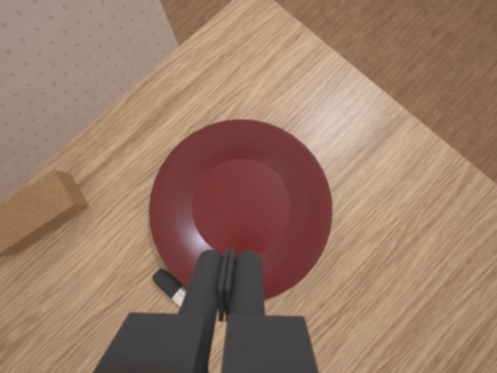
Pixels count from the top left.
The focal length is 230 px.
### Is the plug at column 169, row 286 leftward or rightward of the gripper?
left

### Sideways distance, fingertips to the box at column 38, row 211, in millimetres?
left by 193 mm

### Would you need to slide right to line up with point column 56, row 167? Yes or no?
no

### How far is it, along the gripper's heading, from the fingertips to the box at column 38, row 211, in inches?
3.8 in

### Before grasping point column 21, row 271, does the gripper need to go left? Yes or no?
yes

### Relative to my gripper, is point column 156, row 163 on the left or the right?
left

